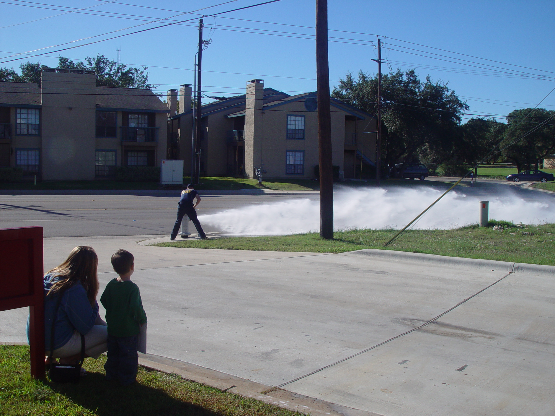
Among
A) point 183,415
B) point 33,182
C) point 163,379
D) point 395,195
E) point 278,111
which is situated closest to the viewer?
point 183,415

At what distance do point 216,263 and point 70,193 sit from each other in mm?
23367

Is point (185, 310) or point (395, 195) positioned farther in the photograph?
point (395, 195)

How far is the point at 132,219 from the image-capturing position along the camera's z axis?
1742cm

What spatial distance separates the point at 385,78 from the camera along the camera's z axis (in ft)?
155

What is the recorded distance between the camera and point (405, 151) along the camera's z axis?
49.5 meters

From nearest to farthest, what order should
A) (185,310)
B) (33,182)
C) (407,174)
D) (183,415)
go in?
(183,415), (185,310), (33,182), (407,174)

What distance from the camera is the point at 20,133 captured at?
34.9 m

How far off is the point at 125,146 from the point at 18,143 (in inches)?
293

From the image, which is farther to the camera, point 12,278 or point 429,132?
point 429,132

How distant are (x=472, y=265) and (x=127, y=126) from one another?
110 ft

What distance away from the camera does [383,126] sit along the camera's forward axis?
4916 centimetres

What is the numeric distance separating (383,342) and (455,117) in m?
46.9

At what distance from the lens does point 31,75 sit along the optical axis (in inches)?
2554

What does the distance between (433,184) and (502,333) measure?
42398 mm

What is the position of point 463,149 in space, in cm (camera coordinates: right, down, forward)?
(1911, -597, 4969)

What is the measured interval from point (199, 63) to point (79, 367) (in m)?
31.5

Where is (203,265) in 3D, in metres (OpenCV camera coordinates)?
(-1.39, 1.07, 9.05)

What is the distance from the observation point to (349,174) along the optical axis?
46594 millimetres

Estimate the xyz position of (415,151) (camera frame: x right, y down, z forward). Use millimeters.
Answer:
(14860, -6045, 52250)

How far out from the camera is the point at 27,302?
145 inches

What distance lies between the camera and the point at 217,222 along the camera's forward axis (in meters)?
17.0

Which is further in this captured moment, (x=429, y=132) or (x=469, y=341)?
(x=429, y=132)
